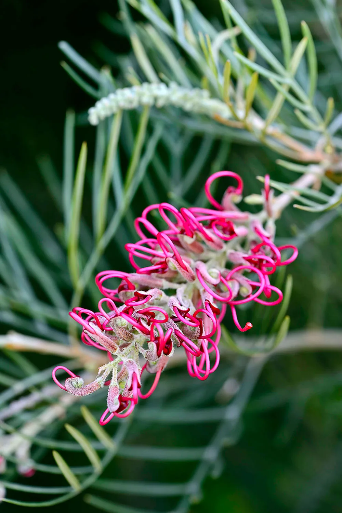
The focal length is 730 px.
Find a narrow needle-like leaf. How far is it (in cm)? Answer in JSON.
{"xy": [77, 216], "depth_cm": 23.4}
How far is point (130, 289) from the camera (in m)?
0.207
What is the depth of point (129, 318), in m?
0.195
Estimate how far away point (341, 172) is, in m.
0.259
